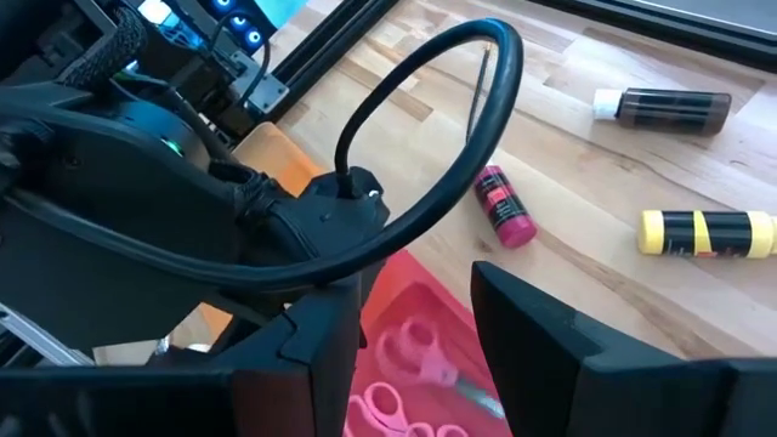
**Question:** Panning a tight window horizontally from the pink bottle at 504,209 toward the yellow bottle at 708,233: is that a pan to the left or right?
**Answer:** Right.

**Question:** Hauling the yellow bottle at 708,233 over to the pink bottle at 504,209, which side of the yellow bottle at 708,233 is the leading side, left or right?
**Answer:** Left.

